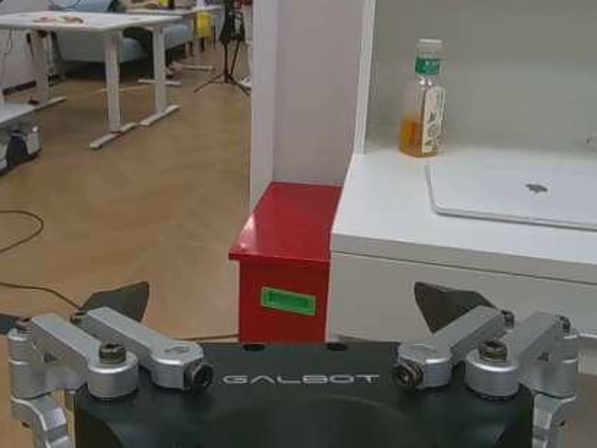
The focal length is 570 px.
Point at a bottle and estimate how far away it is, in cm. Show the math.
Pixel: (422, 104)
Opposite edges: (417, 157), (431, 39)
Size in the image = sqrt((431 - 417)^2 + (157 - 39)^2) = 119 px
True size: about 20.2 cm
Depth = focal length * true size / size in the image = 570 * 20.2 / 119 = 96.8 cm
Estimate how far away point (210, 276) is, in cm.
205.6
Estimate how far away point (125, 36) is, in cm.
525.9
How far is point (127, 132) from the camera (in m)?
3.831
